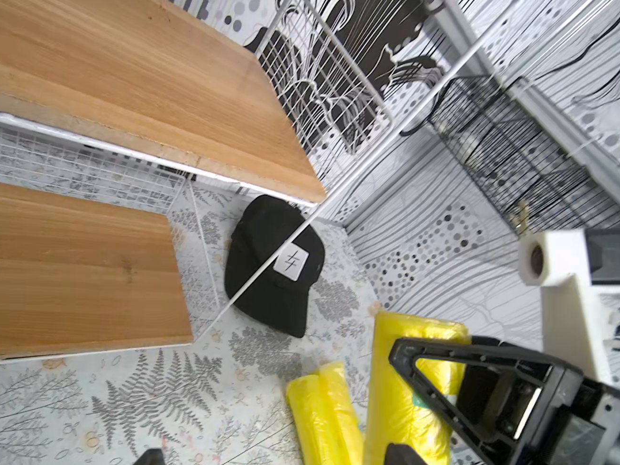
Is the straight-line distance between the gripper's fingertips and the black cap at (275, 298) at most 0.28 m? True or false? false
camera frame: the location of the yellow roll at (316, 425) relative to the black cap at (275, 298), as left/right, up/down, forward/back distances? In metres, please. 0.051 m to the right, 0.144 m down, 0.102 m back
